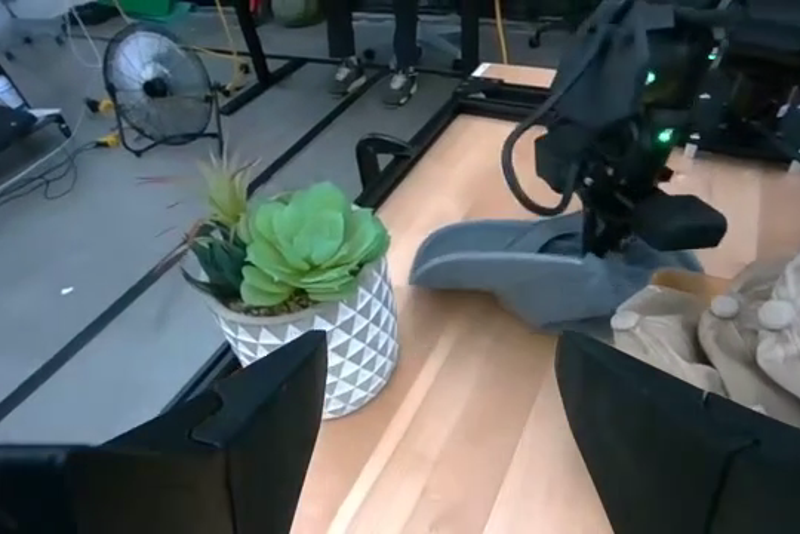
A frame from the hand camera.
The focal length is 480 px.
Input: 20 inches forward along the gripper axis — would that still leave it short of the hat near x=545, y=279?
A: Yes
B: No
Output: B
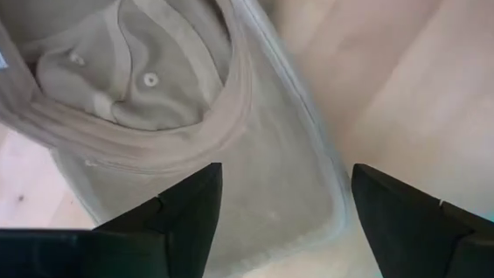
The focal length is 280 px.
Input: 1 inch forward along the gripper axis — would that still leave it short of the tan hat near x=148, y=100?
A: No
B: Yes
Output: B
